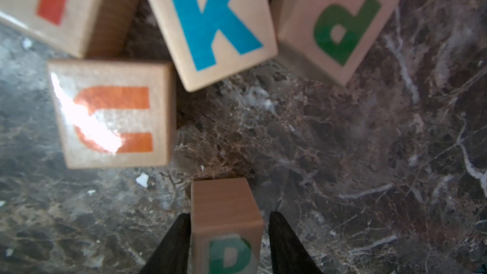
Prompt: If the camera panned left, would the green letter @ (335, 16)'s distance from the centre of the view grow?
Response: yes

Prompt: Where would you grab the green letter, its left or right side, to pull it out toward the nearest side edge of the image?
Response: right

